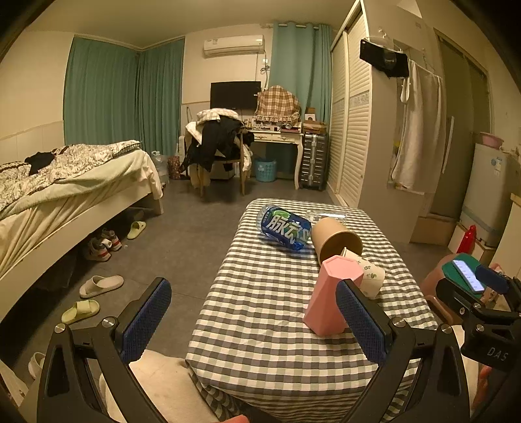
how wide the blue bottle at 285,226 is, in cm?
6.4
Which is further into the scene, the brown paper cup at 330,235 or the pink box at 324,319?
brown paper cup
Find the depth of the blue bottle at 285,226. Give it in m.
0.388
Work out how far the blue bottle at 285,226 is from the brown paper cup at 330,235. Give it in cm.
10.0
